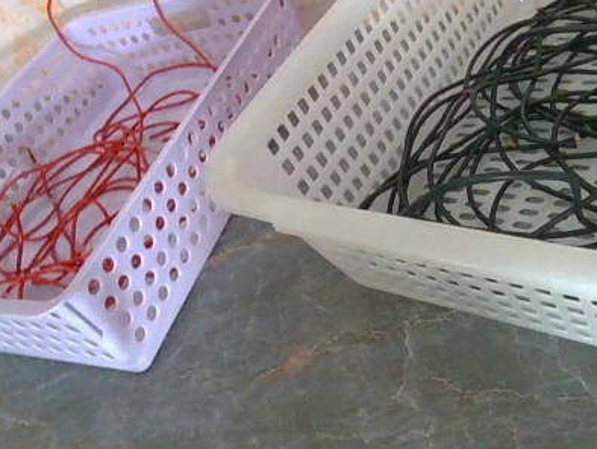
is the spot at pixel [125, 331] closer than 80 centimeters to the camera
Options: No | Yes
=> Yes
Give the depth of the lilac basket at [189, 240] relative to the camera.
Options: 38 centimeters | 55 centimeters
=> 38 centimeters
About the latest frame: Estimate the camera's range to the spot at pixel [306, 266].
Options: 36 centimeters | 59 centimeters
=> 36 centimeters
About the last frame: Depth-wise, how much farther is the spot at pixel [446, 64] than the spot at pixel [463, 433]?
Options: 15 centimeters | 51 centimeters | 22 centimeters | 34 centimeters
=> 15 centimeters
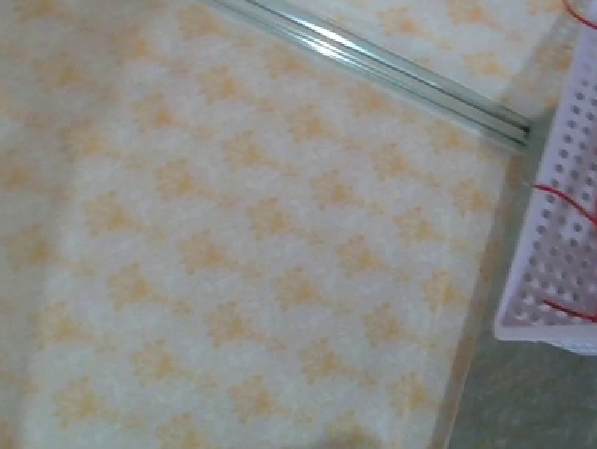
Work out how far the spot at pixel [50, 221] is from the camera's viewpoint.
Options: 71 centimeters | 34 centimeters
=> 71 centimeters
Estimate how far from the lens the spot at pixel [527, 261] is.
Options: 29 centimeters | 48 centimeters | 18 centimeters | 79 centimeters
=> 48 centimeters
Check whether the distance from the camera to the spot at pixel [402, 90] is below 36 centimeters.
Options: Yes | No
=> No
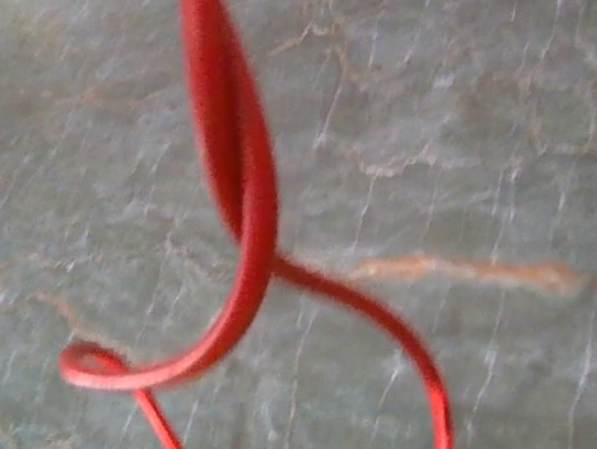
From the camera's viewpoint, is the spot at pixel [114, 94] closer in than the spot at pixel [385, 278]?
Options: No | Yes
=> No
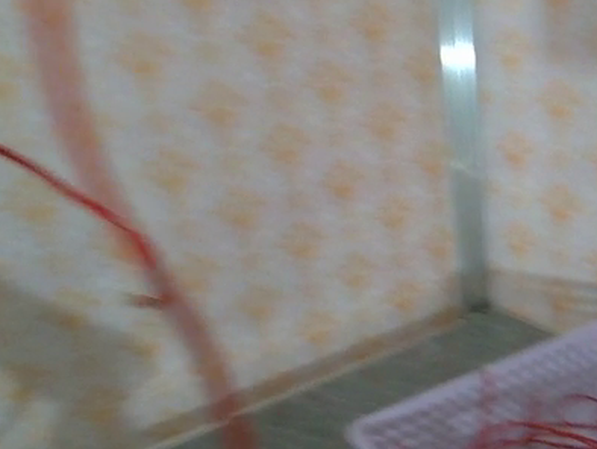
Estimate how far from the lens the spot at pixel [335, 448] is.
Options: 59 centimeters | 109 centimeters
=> 59 centimeters
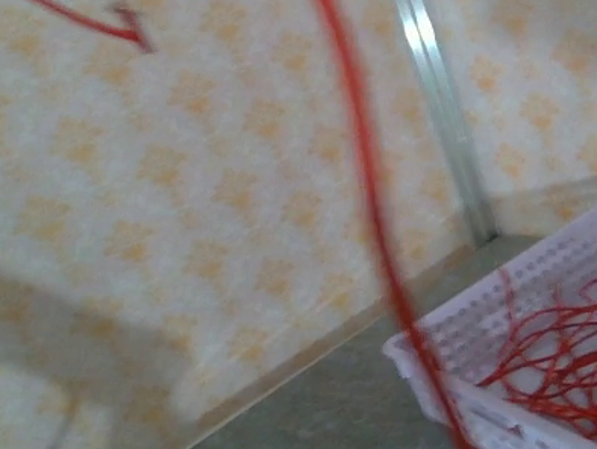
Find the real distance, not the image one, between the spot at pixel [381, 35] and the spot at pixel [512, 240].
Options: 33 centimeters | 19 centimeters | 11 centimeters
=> 33 centimeters
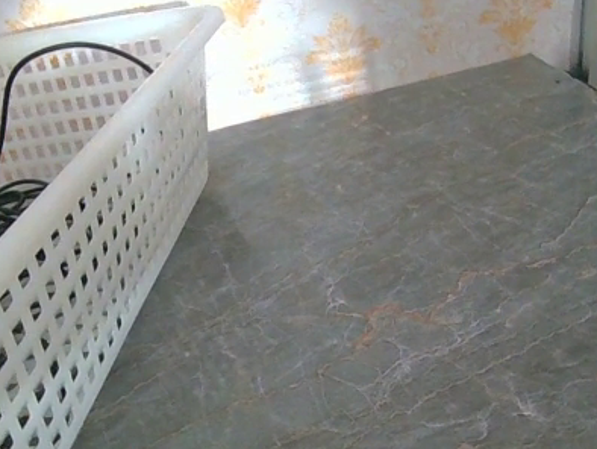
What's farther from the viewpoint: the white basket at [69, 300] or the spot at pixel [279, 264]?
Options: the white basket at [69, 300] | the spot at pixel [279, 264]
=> the spot at pixel [279, 264]
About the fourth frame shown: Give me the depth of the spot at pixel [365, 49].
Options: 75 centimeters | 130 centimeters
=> 75 centimeters
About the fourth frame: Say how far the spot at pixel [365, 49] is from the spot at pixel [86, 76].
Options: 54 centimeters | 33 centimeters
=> 33 centimeters
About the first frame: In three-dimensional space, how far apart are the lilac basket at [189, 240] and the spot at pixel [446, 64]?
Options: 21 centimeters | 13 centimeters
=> 21 centimeters
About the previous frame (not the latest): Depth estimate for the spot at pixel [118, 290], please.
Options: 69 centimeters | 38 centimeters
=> 69 centimeters
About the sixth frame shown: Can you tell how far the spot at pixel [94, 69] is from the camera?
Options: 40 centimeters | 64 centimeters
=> 40 centimeters
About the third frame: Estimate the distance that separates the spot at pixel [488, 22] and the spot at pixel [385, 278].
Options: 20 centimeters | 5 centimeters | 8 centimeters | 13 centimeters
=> 8 centimeters
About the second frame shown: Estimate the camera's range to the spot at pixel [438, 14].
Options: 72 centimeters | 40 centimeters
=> 72 centimeters
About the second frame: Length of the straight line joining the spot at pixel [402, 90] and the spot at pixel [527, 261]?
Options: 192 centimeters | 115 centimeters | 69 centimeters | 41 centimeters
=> 41 centimeters
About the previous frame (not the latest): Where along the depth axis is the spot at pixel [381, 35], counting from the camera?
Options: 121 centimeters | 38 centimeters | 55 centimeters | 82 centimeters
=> 82 centimeters
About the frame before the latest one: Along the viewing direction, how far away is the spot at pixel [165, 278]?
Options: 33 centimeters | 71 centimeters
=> 71 centimeters
